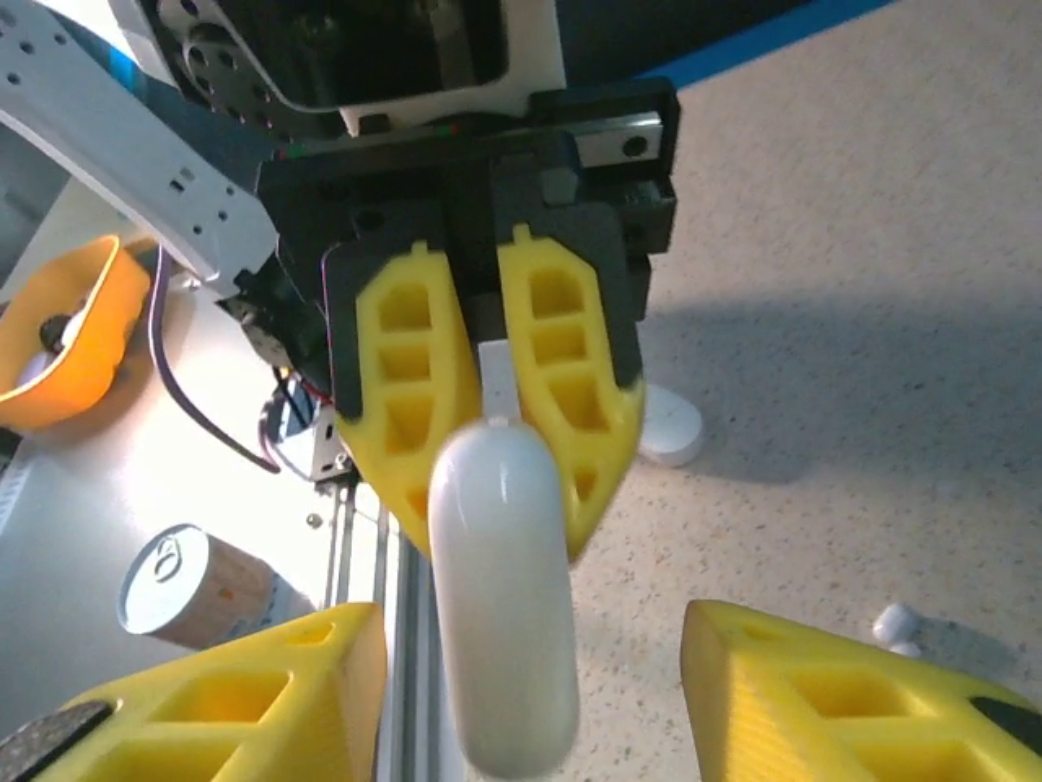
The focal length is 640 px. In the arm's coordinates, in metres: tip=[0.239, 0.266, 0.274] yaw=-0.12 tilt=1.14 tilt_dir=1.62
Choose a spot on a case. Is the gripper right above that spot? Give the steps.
Case: at (502, 587)
Spot straight below the gripper: (539, 640)
Gap right in the image ≈ -0.004 m
Gap up in the image ≈ 0.007 m
Image right, in the arm's axes = (cos(yaw), sin(yaw)) = (cos(-0.12), sin(-0.12)) = (0.993, -0.120)
Image up, in the arm's axes = (-sin(yaw), cos(yaw)) = (0.120, 0.993)
Move = gap right * image right + gap up * image up = -0.004 * (0.993, -0.120) + 0.007 * (0.120, 0.993) = (-0.003, 0.007) m
Target = tip + move = (0.239, 0.266) + (-0.003, 0.007) = (0.236, 0.273) m
Length of the move = sqrt((-0.003)^2 + 0.007^2) = 0.008 m
Lined up (within 0.02 m)? 0.008 < 0.02, so yes
